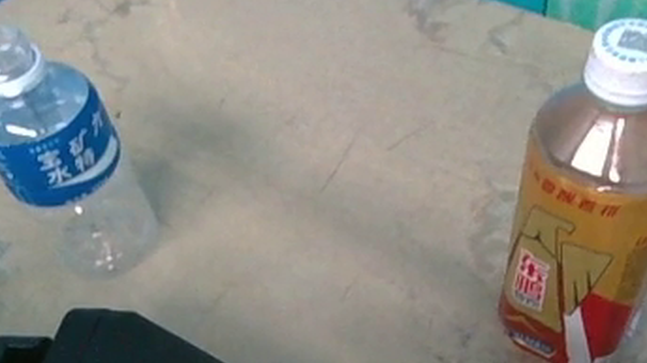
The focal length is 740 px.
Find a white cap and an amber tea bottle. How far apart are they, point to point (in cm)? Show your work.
White cap: pixel (631, 61), depth ≈ 25.6 cm
Amber tea bottle: pixel (610, 140), depth ≈ 27.7 cm
Difference across the image ≈ 2.5 cm
Depth difference = 27.7 - 25.6 = 2.1 cm
Straight-line distance = √(difference across the image² + depth difference²) = √(2.5² + 2.1²) = 3.3 cm
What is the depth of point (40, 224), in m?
0.477
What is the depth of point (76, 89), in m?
0.370
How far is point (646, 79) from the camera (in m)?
0.256
